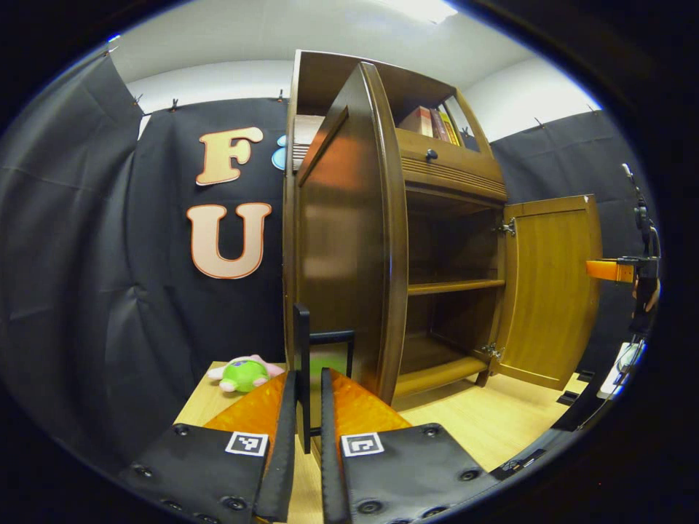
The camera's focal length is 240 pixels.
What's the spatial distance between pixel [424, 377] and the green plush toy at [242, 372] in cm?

That's roughly 51.2 cm.

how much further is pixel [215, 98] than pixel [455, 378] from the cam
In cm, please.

Something like 26.5 cm.

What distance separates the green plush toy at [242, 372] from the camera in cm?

It's 54.2 cm away.

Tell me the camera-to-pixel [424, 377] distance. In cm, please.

55.4 cm, roughly.

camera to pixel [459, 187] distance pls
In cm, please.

Its depth is about 46.6 cm.

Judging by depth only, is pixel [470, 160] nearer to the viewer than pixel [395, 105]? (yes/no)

yes

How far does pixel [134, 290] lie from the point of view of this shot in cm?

59.1 cm.

